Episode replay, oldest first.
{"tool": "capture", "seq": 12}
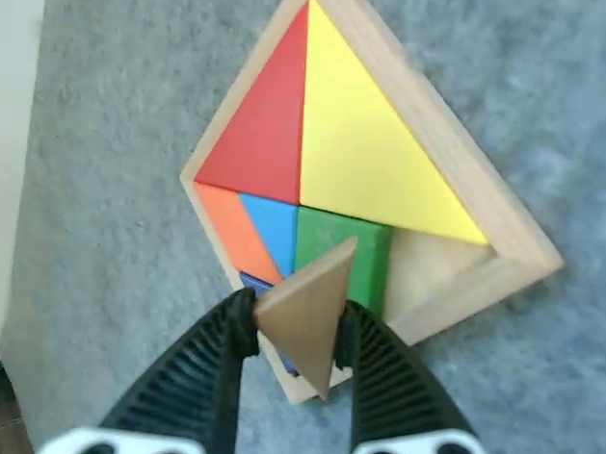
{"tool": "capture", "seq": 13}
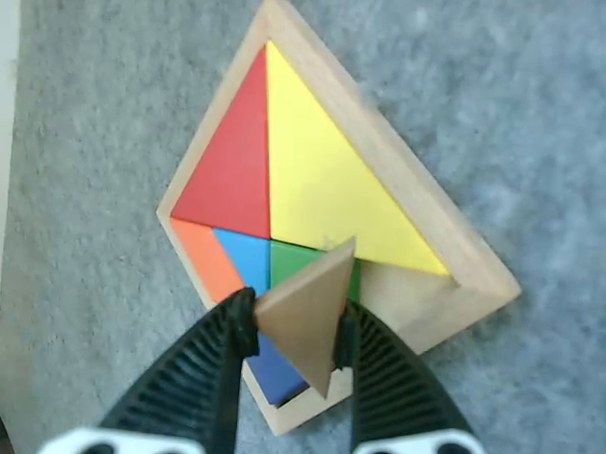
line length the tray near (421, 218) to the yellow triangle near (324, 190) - 0.035 meters
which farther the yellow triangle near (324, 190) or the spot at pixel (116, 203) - the spot at pixel (116, 203)
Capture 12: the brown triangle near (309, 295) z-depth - 0.112 meters
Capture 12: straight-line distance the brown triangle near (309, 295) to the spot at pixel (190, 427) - 0.043 meters
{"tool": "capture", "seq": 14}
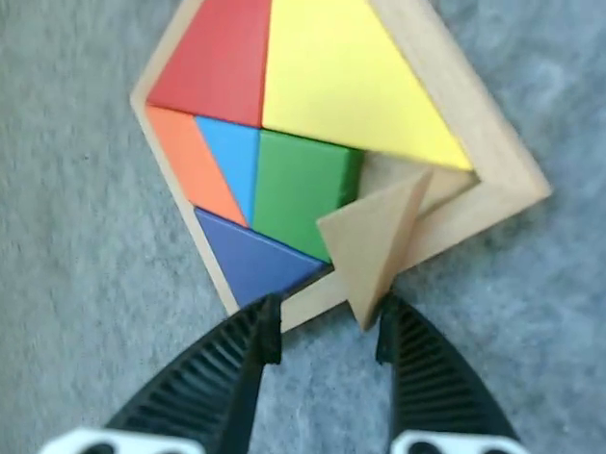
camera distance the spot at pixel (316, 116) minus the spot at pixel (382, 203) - 0.020 meters
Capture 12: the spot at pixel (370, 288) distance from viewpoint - 0.141 meters
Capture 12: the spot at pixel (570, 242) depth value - 0.107 meters
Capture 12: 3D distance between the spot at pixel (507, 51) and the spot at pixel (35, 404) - 0.636 meters
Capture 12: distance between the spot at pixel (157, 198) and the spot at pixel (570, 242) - 0.211 meters
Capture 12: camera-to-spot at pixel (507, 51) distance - 0.111 meters
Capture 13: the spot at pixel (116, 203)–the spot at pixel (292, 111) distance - 0.166 meters
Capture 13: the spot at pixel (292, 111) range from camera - 0.144 meters
